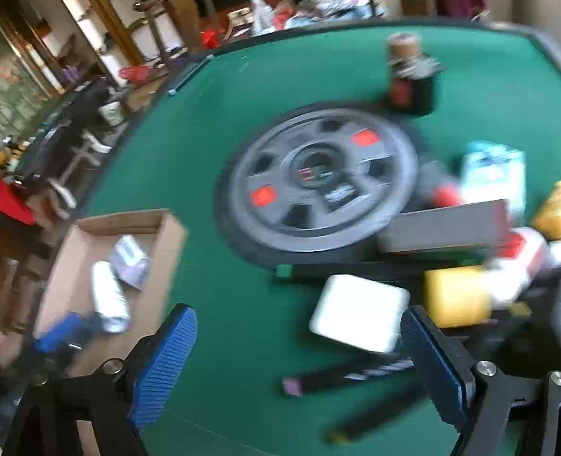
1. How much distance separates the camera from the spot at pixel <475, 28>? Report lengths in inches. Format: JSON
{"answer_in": 14.2}
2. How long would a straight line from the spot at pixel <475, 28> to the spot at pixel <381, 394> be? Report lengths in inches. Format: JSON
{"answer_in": 24.4}
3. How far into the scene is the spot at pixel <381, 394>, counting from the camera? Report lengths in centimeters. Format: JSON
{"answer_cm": 16.1}
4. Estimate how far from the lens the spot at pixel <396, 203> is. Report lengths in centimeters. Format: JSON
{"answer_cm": 23.3}
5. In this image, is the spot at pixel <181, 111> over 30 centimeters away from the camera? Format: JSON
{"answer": true}
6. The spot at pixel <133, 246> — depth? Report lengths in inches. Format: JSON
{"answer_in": 10.3}
